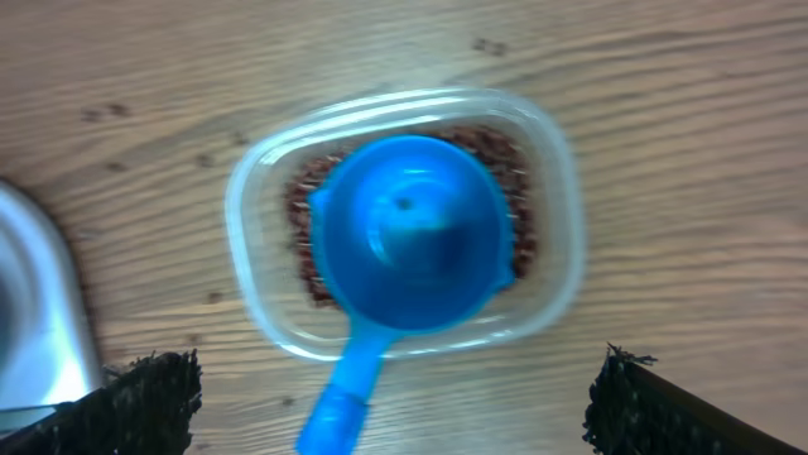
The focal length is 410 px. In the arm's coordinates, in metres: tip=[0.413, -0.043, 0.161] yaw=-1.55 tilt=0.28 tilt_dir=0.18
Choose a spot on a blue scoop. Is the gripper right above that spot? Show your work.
Blue scoop: pixel (413, 228)
Where the gripper would land: (412, 252)
Offset right in the picture ≈ 0.000 m
Offset up in the picture ≈ 0.013 m
Picture right, in the arm's axes = (cos(yaw), sin(yaw)) = (cos(-1.55), sin(-1.55)) = (0.021, -1.000)
Picture up, in the arm's axes = (-sin(yaw), cos(yaw)) = (1.000, 0.021)
Move = offset right × picture right + offset up × picture up = 0.000 × (0.021, -1.000) + 0.013 × (1.000, 0.021) = (0.013, 0.000) m
New position = tip + move = (0.413, -0.043) + (0.013, 0.000) = (0.426, -0.043) m
Distance to move = √(0.013² + 0.000²) = 0.013 m
Lined up (within 0.02 m)? 0.013 < 0.02, so yes
